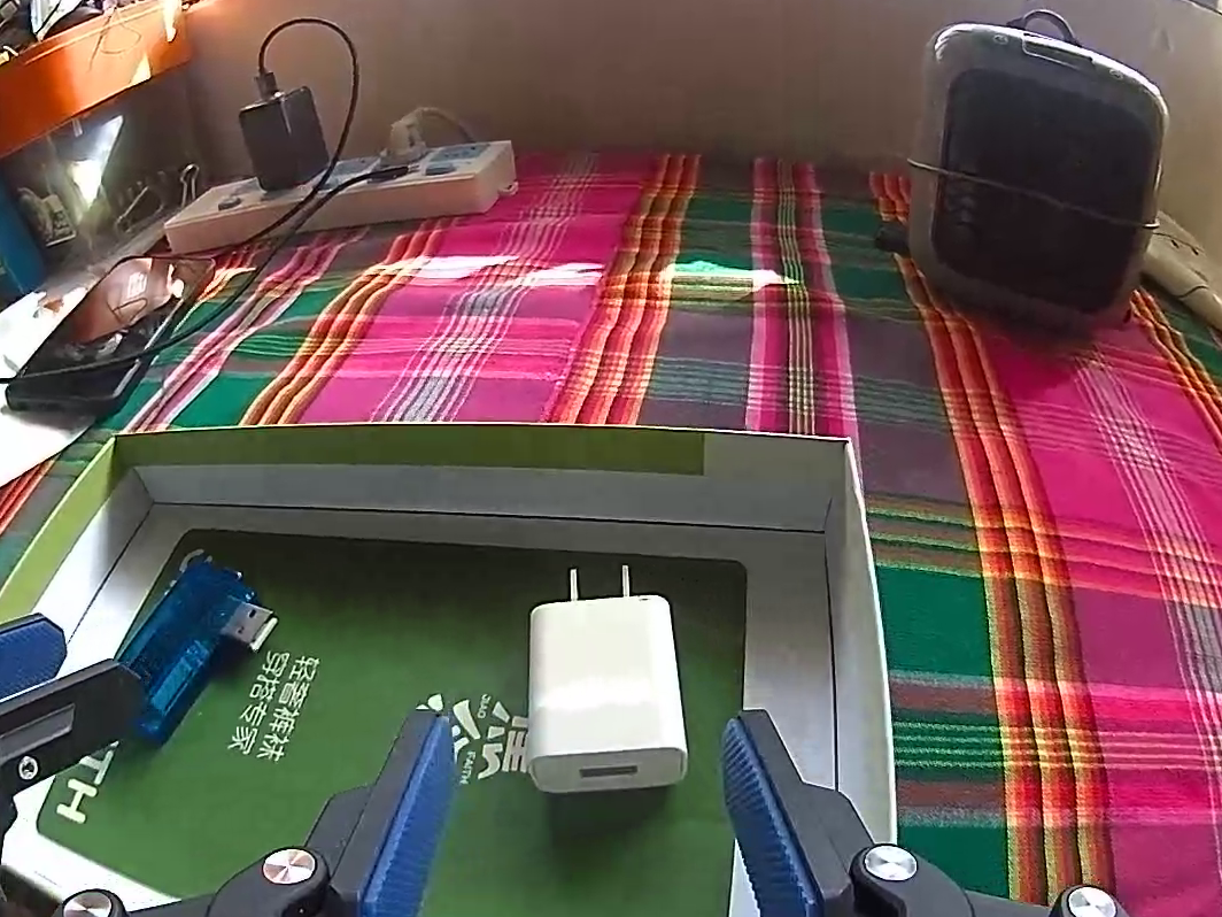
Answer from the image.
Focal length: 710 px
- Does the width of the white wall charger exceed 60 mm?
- no
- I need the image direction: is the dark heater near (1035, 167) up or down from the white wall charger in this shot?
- up
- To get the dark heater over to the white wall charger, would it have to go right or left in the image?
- left
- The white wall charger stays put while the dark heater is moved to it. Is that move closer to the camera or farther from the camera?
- closer
